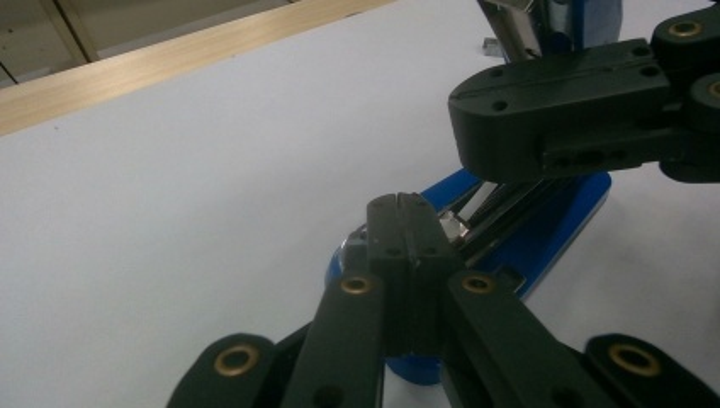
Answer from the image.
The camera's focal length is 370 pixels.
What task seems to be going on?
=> Robot grippers seem to be handling an open stapler on a table.
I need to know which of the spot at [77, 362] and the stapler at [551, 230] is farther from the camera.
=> the stapler at [551, 230]
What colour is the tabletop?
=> The tabletop is white or light grey.
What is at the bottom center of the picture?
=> It is a dark robotic gripper with its fingers closed together.
